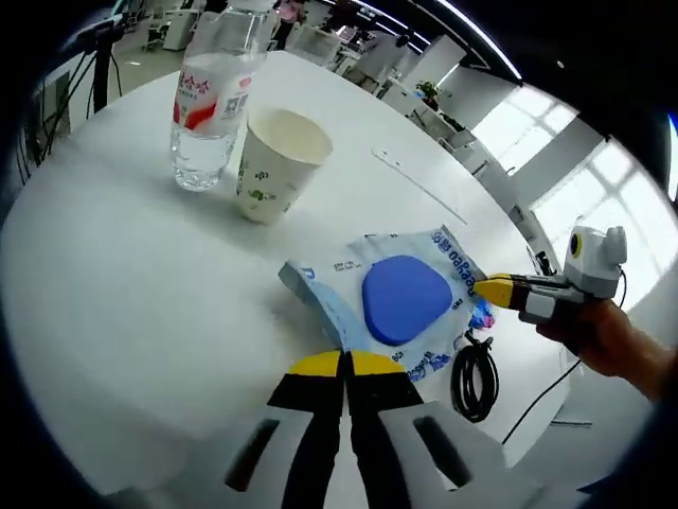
Between the blue-pad packet at (x=397, y=301) and the point at (x=338, y=335), the one more in the foreground is the point at (x=338, y=335).
The camera is separated from the empty paper cup at (x=275, y=161) by 0.128 m.
The camera sees the point at (x=280, y=344) at a depth of 0.146 m.
Of the pair the point at (x=525, y=250) and the point at (x=423, y=95), the one farther out is the point at (x=423, y=95).
The camera sees the point at (x=441, y=119) at a depth of 2.708 m.
Relative to the camera, the point at (x=521, y=205) sits at a depth of 2.220 m.
